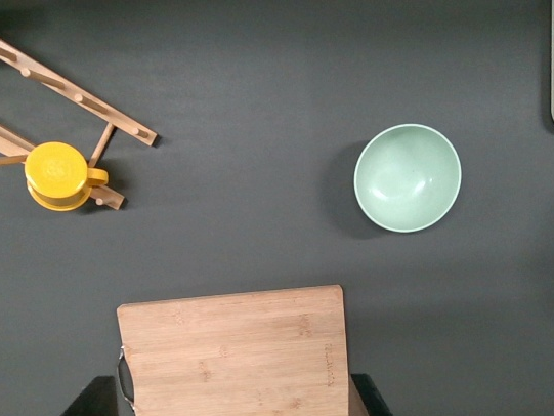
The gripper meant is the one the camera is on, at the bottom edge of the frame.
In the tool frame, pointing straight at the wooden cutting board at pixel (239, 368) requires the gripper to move down.
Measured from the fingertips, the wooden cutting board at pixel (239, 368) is 44 cm away.
